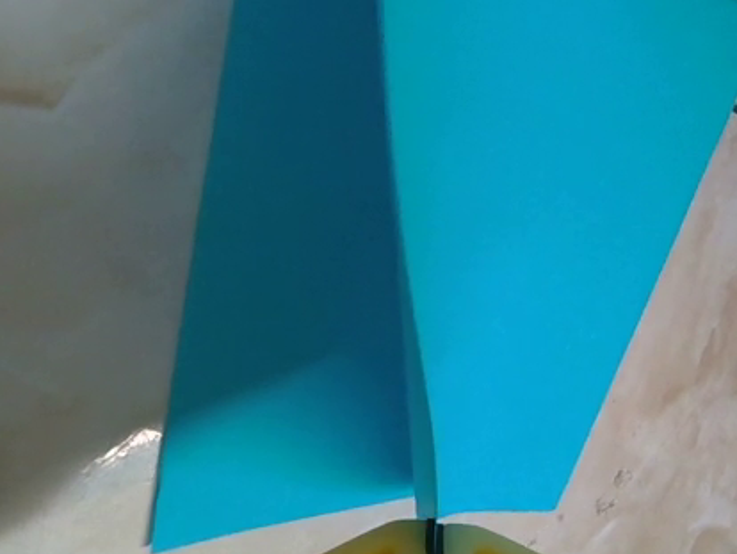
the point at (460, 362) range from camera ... 12 cm
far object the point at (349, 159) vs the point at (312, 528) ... the point at (312, 528)
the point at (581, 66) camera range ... 10 cm
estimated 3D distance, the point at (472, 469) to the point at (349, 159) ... 7 cm
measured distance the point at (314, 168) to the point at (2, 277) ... 4 cm
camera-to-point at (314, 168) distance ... 11 cm
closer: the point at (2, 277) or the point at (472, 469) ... the point at (2, 277)
